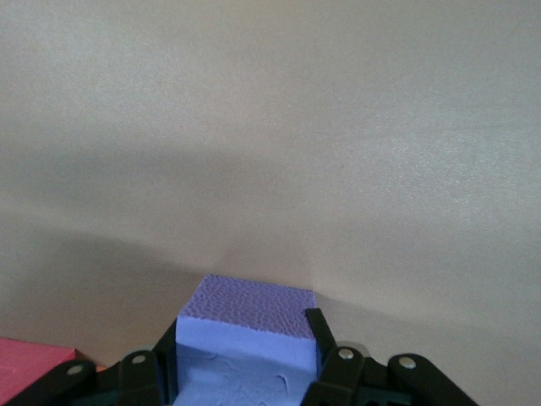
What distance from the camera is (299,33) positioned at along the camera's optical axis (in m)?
0.166

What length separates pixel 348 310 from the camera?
0.182 meters

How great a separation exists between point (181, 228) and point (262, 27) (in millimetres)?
114

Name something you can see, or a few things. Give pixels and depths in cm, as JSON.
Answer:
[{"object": "purple cube", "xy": [245, 338], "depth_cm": 12.5}]

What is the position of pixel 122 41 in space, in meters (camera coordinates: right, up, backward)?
(-0.079, 0.085, -0.170)

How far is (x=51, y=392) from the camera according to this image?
94 millimetres

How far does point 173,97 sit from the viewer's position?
0.566 feet

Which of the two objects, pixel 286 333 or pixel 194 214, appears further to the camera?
pixel 194 214

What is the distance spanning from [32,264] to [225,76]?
153 mm

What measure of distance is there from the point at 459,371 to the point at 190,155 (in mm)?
194

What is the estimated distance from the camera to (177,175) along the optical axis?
17.7 centimetres

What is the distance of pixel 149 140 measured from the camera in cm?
17.6

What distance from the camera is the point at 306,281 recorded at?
7.12 inches

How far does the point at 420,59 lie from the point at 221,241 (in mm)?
141

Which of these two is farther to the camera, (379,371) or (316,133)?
(316,133)

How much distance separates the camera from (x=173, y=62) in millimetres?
170

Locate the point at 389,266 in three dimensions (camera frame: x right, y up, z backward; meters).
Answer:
(0.064, -0.034, -0.179)

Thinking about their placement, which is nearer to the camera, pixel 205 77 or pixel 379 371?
pixel 379 371
